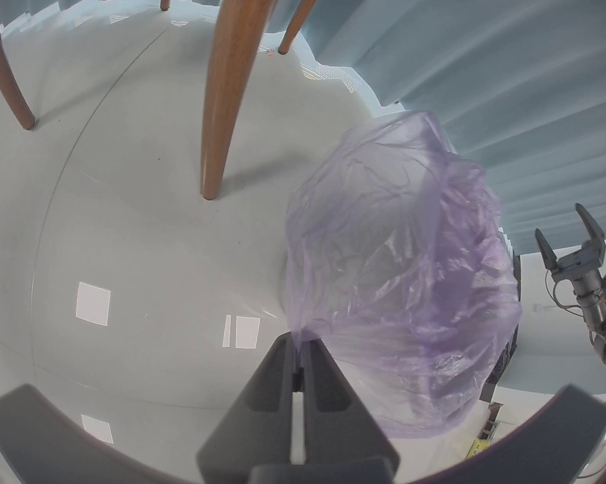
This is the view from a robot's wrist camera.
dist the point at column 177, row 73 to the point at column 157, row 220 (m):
0.278
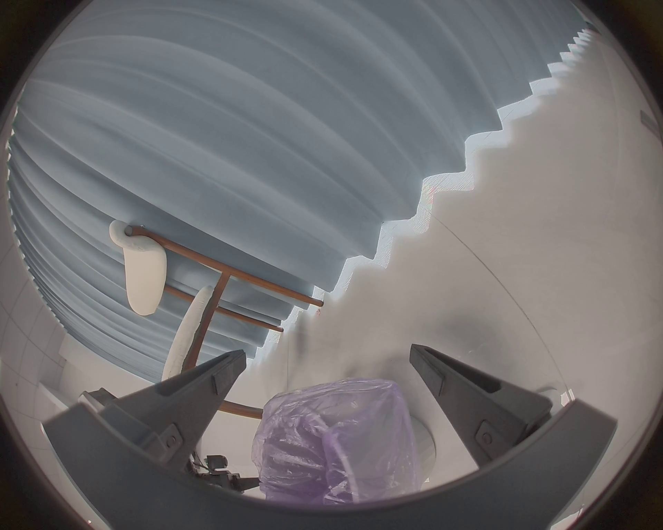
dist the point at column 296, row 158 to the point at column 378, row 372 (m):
0.573
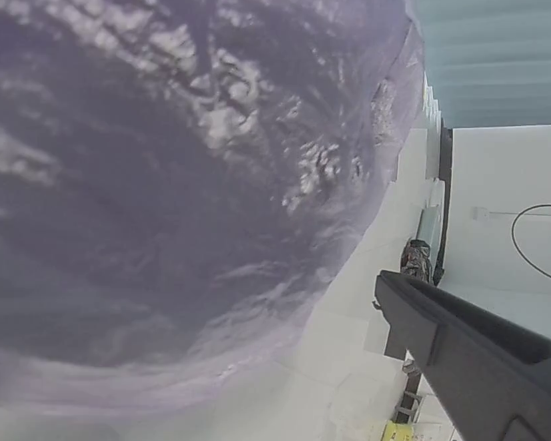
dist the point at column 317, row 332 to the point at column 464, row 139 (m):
2.160
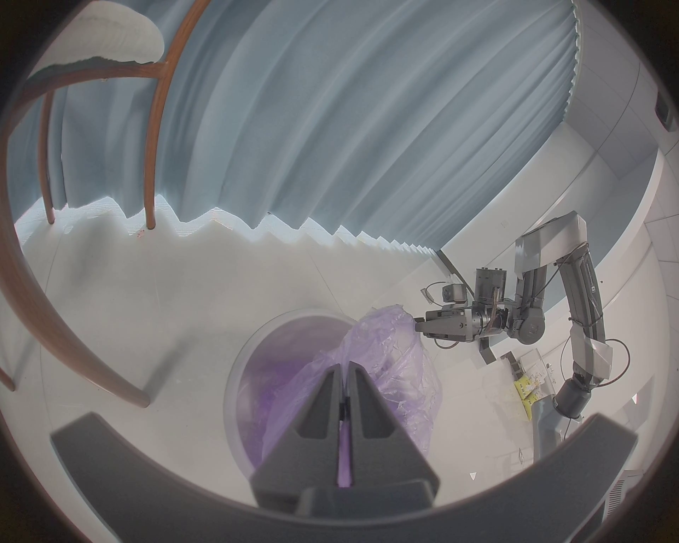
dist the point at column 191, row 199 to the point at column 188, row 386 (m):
0.425
